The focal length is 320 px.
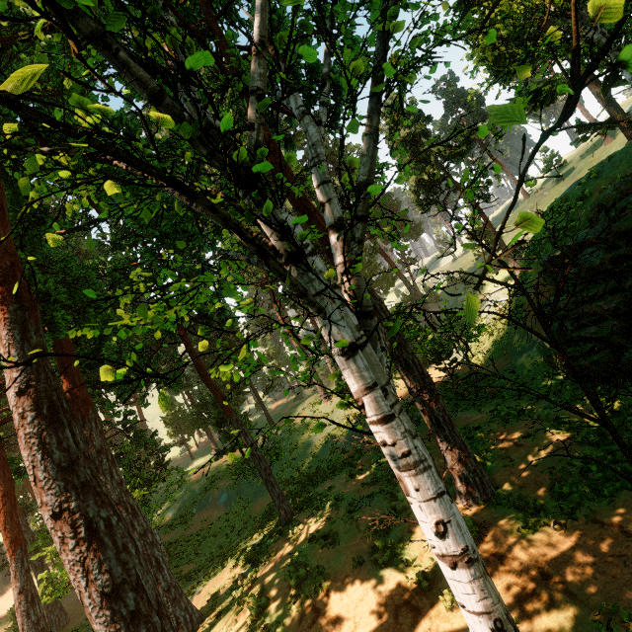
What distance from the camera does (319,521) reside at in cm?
1322

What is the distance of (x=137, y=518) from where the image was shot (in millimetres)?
12125

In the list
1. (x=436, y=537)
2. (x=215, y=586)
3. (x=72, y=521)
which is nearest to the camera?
(x=436, y=537)

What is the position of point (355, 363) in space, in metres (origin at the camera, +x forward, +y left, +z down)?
(4.18, -0.53, 0.63)

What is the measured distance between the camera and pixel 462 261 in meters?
68.6

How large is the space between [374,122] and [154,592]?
30.3 feet

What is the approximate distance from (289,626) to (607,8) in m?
13.1

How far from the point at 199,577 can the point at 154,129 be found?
2449 inches

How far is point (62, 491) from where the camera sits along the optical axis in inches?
241

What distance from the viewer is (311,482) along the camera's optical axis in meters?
21.3

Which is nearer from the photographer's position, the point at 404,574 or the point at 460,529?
the point at 460,529

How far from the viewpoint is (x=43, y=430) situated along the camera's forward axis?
6.25 metres

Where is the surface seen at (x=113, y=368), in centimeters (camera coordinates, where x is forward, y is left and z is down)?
(273, 175, 46)

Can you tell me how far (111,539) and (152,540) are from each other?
774 centimetres

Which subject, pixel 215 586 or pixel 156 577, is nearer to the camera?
pixel 156 577

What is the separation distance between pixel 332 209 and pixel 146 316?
3527 millimetres

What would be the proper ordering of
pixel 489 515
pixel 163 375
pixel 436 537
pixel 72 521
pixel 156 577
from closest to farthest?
pixel 163 375 < pixel 436 537 < pixel 72 521 < pixel 489 515 < pixel 156 577

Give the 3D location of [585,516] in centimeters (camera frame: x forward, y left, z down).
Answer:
(815, -694, 518)

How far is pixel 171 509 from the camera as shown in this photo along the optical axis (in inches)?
1299

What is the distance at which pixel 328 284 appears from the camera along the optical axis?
433 cm

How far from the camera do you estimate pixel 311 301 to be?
4.08 m

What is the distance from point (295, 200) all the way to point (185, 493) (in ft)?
115

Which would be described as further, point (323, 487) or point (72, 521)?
point (323, 487)
